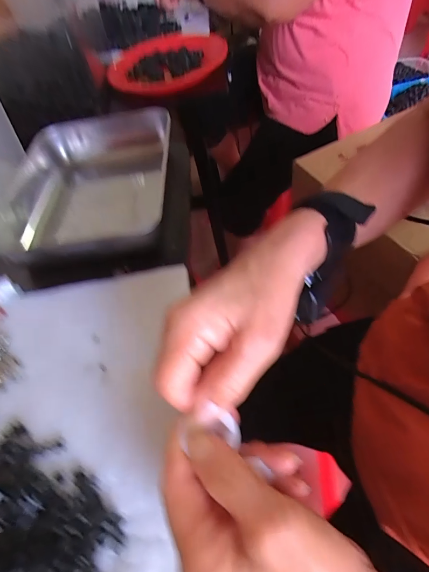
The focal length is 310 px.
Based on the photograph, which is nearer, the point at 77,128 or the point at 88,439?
the point at 88,439

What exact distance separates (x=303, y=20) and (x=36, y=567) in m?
0.906

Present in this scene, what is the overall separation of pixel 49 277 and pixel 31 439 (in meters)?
0.485

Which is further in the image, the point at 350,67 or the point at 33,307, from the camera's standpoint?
the point at 350,67

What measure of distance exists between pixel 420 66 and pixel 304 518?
212.8 cm

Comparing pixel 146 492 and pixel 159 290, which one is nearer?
pixel 146 492

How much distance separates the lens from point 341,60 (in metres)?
0.787

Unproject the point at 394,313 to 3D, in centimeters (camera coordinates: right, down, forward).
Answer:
(19.9, 3.3, 32.8)

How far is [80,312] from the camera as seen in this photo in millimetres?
302

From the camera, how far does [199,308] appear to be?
0.542ft

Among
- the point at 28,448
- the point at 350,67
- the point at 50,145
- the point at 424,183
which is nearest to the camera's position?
the point at 28,448

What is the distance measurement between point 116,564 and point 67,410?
0.380 feet

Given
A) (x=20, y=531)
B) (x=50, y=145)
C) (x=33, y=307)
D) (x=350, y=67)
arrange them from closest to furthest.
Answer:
(x=20, y=531) < (x=33, y=307) < (x=50, y=145) < (x=350, y=67)

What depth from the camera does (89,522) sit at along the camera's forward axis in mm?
195

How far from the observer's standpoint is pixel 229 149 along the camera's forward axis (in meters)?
1.376

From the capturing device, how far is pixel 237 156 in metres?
1.424

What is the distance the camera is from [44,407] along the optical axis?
255 millimetres

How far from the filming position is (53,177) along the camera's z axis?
485 millimetres

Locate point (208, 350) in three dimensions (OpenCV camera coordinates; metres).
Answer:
(-0.002, 0.037, 0.168)

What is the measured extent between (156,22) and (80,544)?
3.860ft

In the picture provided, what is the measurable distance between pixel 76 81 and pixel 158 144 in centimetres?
22.5

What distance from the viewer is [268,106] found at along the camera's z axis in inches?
35.16

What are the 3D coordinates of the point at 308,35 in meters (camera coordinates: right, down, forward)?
(0.205, -0.528, 0.710)
